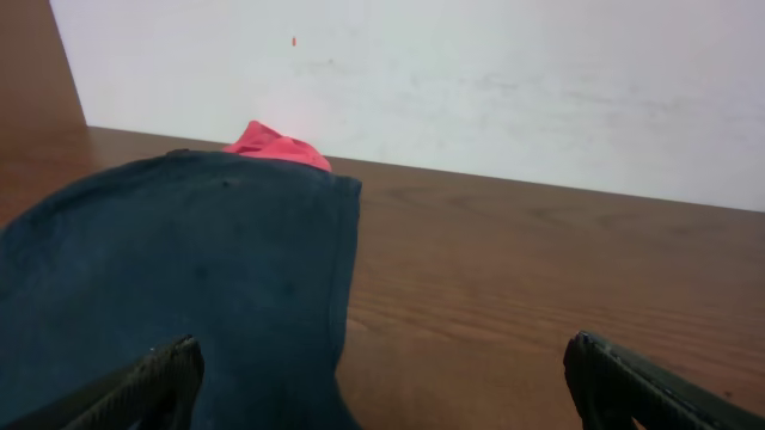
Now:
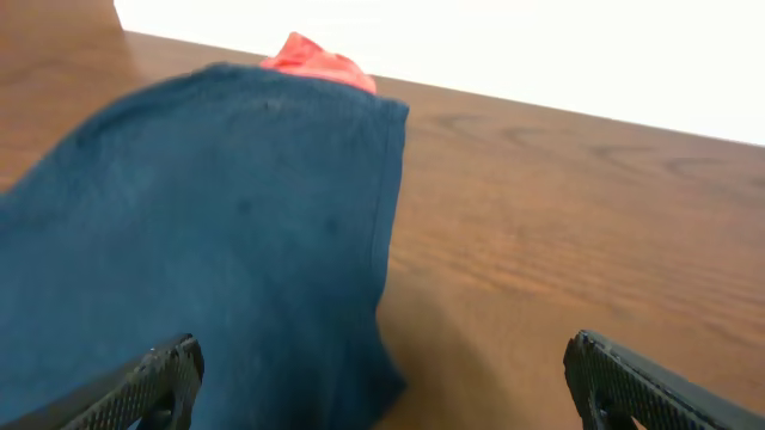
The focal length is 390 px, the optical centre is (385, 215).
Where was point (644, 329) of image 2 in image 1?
hidden
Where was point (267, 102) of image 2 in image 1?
[226, 180]
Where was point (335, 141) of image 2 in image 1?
[291, 212]
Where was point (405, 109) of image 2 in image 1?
[358, 184]
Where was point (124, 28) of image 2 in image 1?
[88, 123]
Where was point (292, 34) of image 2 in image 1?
[251, 122]
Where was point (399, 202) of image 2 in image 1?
[356, 266]
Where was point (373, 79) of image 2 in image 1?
[328, 160]
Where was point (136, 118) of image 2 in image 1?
[96, 199]
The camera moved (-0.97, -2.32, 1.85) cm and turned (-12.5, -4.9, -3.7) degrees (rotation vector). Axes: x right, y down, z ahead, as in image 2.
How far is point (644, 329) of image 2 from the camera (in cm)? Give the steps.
Match in image 1: hidden, so can't triangulate
Estimated depth ~ 30.1 cm
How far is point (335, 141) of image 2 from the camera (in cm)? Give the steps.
Match in image 1: (291, 212)
Lens distortion: small
Without the rotation = (291, 212) rotated by (12.5, 4.9, 3.7) degrees = (327, 121)
Disparity in y = 121 - 141 = -20 px
Pixels from centre = 121 - 215 = -94 px
Depth = (focal length * move down - pixels from centre * move ahead) / disparity = (390 * (-2.32) - (-94) * 1.85) / (-20) = (-904.8 - (-173.9)) / (-20) = -730.9 / (-20) = 36.5 cm
